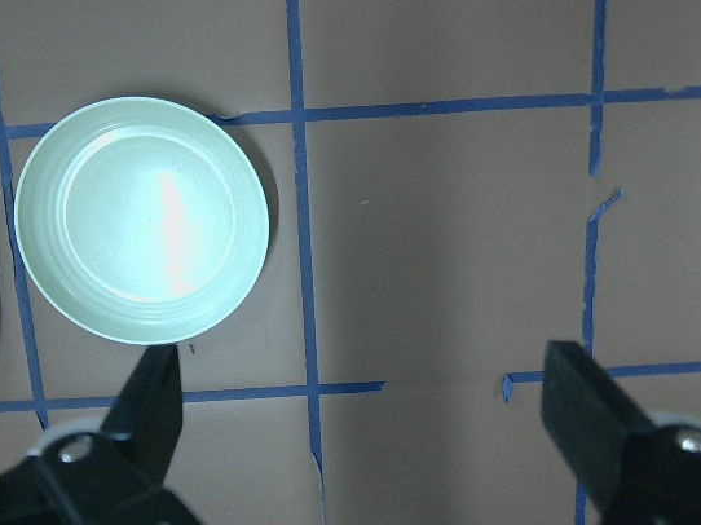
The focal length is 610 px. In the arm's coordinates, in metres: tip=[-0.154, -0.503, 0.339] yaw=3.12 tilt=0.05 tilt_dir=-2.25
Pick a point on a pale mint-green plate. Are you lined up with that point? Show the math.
Pale mint-green plate: at (141, 214)
Spot straight below the gripper: (328, 191)
Error right in the image ≈ -0.151 m
Error up in the image ≈ -0.014 m
Image right, in the arm's axes = (cos(yaw), sin(yaw)) = (cos(3.12), sin(3.12)) = (-1.000, 0.022)
Image up, in the arm's axes = (-sin(yaw), cos(yaw)) = (-0.022, -1.000)
Move = error right × image right + error up × image up = -0.151 × (-1.000, 0.022) + (-0.014) × (-0.022, -1.000) = (0.151, 0.011) m
Goal = tip + move = (-0.154, -0.503) + (0.151, 0.011) = (-0.003, -0.492) m
Length of the move = √(0.151² + 0.011²) = 0.151 m
Lined up (within 0.02 m)? 0.151 ≥ 0.02, so no
